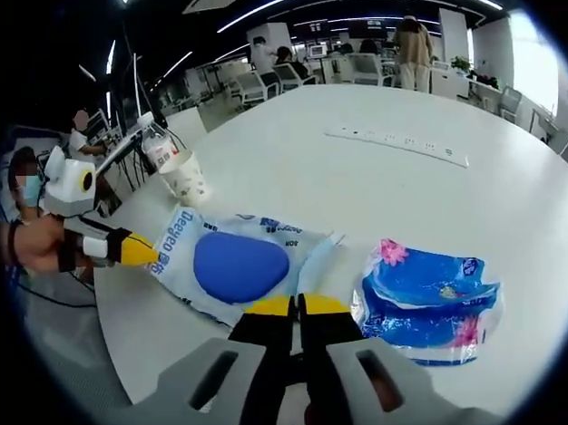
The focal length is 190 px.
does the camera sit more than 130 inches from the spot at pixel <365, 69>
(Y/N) N
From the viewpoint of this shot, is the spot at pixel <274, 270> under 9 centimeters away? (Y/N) N
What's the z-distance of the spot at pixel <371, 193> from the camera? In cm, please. 22.3 centimeters
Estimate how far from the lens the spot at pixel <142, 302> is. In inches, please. 7.2 inches
